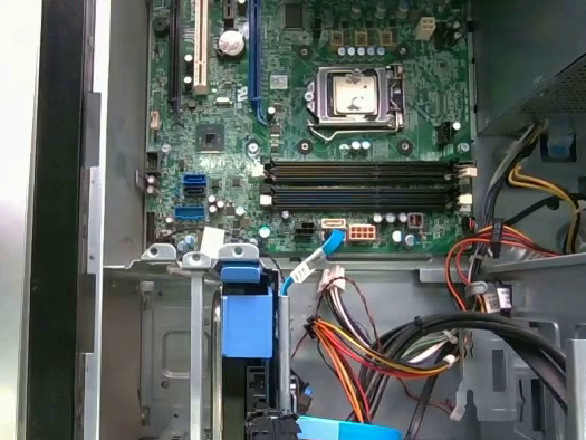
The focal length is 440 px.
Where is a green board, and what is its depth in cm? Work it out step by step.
Position in the image: (436, 69)
Opposite edges: (152, 122), (470, 122)
Size in pixels = 470 - 152 = 318 px
Real size ≈ 24.4 cm
Depth = focal length × real size / size in pixels = 440 × 24.4 / 318 = 33.8 cm
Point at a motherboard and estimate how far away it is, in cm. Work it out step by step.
Position in the image: (309, 112)
Opposite edges: (149, 123), (471, 123)
Size in pixels = 471 - 149 = 322 px
Real size ≈ 24.7 cm
Depth = focal length × real size / size in pixels = 440 × 24.7 / 322 = 33.8 cm
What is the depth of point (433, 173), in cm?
32.6
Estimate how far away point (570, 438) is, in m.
0.180
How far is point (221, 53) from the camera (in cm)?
33.8
